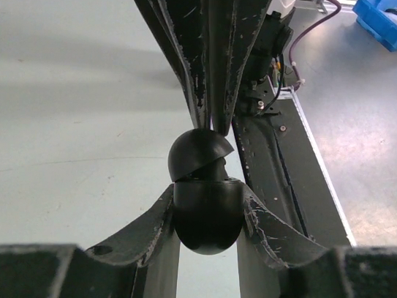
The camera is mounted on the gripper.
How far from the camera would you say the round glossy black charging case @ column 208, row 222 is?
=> In this image, the depth of the round glossy black charging case @ column 208, row 222 is roughly 4 inches.
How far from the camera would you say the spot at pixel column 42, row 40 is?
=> In this image, the depth of the spot at pixel column 42, row 40 is roughly 22 inches.
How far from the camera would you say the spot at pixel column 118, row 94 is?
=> In this image, the depth of the spot at pixel column 118, row 94 is roughly 20 inches.
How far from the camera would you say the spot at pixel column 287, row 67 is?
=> In this image, the depth of the spot at pixel column 287, row 67 is roughly 24 inches.
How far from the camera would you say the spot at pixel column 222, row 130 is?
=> In this image, the depth of the spot at pixel column 222, row 130 is roughly 6 inches.
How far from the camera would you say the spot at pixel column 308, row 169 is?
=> In this image, the depth of the spot at pixel column 308, row 169 is roughly 19 inches.
